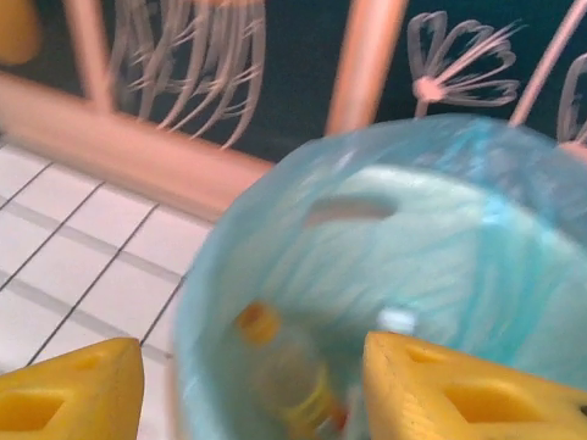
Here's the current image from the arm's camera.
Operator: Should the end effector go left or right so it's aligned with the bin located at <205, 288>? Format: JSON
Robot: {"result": "left"}
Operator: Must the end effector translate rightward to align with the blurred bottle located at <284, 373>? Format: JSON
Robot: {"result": true}
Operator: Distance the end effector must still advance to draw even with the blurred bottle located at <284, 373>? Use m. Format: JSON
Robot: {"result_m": 0.199}
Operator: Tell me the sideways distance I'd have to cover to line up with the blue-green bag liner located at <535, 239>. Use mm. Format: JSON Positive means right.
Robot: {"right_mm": 194}
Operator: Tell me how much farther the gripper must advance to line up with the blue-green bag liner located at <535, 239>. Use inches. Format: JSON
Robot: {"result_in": 8.0}
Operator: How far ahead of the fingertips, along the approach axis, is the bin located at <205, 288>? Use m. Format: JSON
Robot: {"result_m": 0.149}
